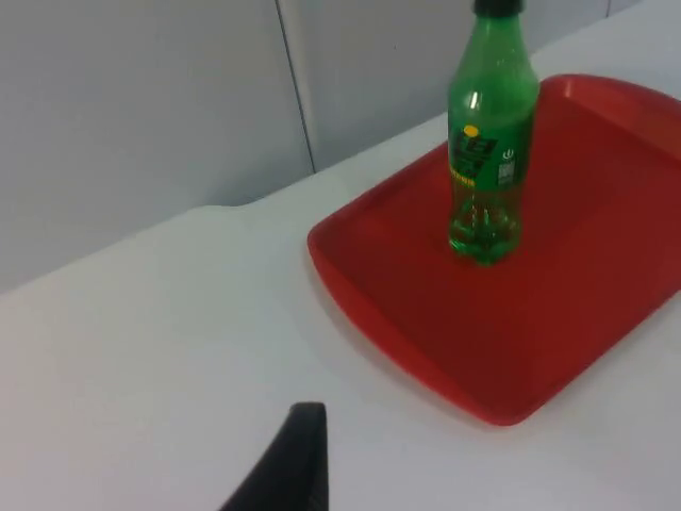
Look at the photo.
Looking at this photo, would you say the spot at pixel <654, 94> is nearer to the camera than the tray at <597, 277>? Return JSON.
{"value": false}

nearer the camera? the spot at pixel <476, 317> or the upright bottle at <491, 137>
Return JSON.
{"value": "upright bottle at <491, 137>"}

For this image, determine the depth of the spot at pixel <28, 192>. Measure in centimeters. Return JSON.
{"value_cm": 56.3}

Tell me if the spot at pixel <425, 23> is beyond 30 cm from the camera. Return JSON.
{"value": true}

Does the spot at pixel <617, 417> fall at a range of less than 90 cm from the camera? Return JSON.
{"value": true}

What distance separates the spot at pixel <79, 249> from the camera in centimeters? Return JSON.
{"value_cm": 62.9}

In this image, is the spot at pixel <522, 356> over 20 cm away from the camera? Return JSON.
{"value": true}

